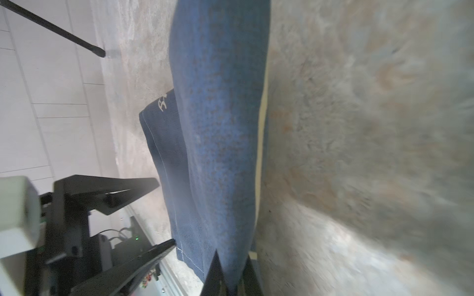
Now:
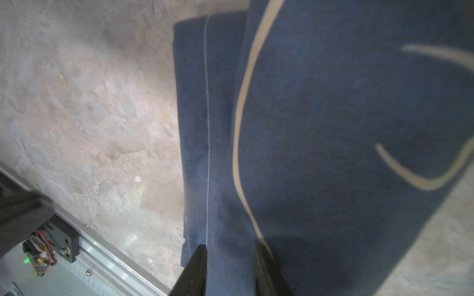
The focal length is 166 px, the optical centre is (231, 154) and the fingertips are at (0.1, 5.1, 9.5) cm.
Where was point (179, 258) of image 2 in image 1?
[196, 280]
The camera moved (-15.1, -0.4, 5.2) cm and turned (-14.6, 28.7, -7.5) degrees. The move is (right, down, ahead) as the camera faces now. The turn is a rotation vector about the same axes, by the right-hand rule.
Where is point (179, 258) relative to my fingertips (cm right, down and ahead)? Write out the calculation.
Same point in image 1: (196, 280)
Lens distortion: small
With the camera's turn undone = (196, 280) rotated by (14.6, -28.7, 7.5) degrees = (87, 236)
Disparity in x = 87 - 179 = -92 px
Pixels from centre = 87 - 231 = -144 px
Depth = (focal length * move right - pixels from centre * move ahead) / disparity = (166 * (-15.1) - (-144) * 5.2) / (-92) = (-2506.6 - (-748.8)) / (-92) = -1757.8 / (-92) = 19.1 cm
Right of the camera ≈ -6.0 cm
Down from the camera ≈ 11.2 cm
Offset = (right, down, depth) - fingertips = (-6.0, 11.2, 19.1) - (0.1, 5.1, 9.5) = (-6.1, 6.1, 9.6) cm
If I closed now, would that point be between the fingertips? no
